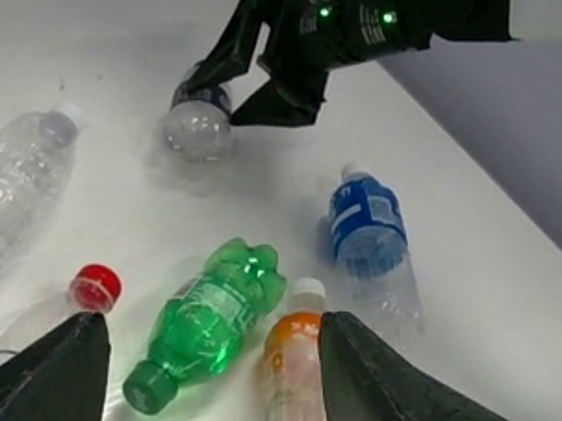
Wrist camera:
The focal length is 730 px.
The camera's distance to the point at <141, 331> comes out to 51.2 cm.
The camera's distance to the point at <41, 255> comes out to 51.9 cm.
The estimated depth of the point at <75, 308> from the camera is 46.8 cm.
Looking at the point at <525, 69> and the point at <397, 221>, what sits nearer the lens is the point at <397, 221>.
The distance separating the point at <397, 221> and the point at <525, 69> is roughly 35.6 cm.
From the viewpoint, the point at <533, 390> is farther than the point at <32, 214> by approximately 11.2 cm.
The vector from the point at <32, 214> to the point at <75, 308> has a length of 10.8 cm.
